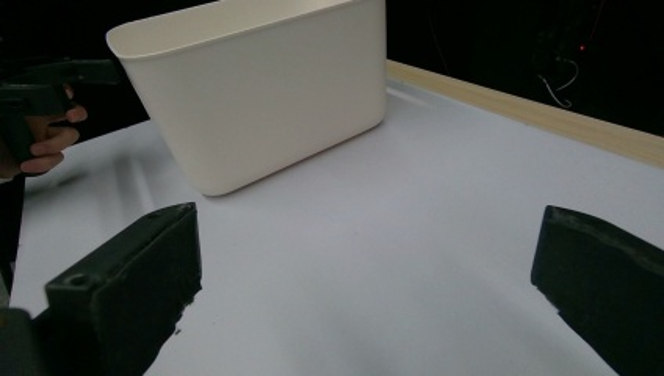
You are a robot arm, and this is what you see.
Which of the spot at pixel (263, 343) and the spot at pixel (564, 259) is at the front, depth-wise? the spot at pixel (564, 259)
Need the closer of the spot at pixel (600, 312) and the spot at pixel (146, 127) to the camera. the spot at pixel (600, 312)
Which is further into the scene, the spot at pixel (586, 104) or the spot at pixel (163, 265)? the spot at pixel (586, 104)
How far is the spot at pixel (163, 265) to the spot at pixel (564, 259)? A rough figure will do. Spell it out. nine centimetres
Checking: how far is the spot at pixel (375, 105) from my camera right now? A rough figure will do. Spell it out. thirty-nine centimetres
